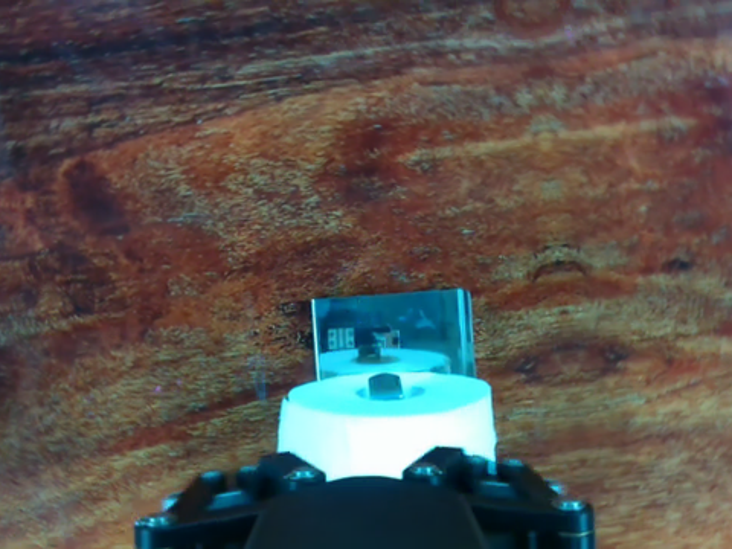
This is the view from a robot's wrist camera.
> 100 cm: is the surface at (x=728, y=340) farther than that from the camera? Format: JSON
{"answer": false}
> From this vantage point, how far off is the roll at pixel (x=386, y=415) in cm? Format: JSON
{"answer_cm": 33.2}
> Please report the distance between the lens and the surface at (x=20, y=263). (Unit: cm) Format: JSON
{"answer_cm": 44.5}
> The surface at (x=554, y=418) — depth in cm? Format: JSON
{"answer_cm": 44.9}
